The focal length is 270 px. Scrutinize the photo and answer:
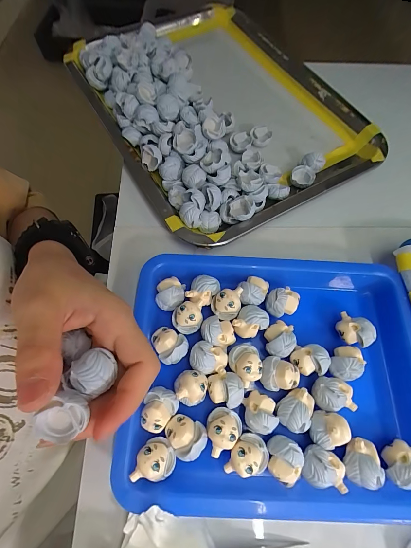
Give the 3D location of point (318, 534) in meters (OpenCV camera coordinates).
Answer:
(0.076, 0.174, 0.176)

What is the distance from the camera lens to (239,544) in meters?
0.172

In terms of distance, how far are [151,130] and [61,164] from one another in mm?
1680

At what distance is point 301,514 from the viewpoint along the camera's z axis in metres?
0.159

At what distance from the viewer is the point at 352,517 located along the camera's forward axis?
0.160 meters

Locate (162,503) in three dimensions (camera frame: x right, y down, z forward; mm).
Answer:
(-26, 136, 158)

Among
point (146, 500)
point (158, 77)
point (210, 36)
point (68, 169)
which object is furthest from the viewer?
point (68, 169)

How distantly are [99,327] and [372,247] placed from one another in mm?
265

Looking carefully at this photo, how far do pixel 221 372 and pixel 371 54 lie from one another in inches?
20.95

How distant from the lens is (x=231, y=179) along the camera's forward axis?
0.263 metres

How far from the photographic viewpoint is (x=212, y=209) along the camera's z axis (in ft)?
0.829

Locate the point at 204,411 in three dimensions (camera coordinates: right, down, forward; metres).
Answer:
(-0.001, 0.099, 0.193)

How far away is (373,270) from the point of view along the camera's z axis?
0.229m

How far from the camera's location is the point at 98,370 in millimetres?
142

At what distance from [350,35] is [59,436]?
1.643 ft

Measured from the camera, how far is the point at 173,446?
178 mm

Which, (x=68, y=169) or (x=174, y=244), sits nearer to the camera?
(x=174, y=244)

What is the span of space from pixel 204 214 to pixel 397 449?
0.234m

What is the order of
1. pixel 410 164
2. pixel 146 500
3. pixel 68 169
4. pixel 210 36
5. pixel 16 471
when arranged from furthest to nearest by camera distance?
pixel 68 169
pixel 410 164
pixel 210 36
pixel 16 471
pixel 146 500

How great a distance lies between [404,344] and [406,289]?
0.043 m

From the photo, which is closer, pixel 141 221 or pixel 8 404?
pixel 8 404

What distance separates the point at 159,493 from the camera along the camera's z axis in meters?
0.163

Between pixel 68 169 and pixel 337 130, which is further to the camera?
pixel 68 169
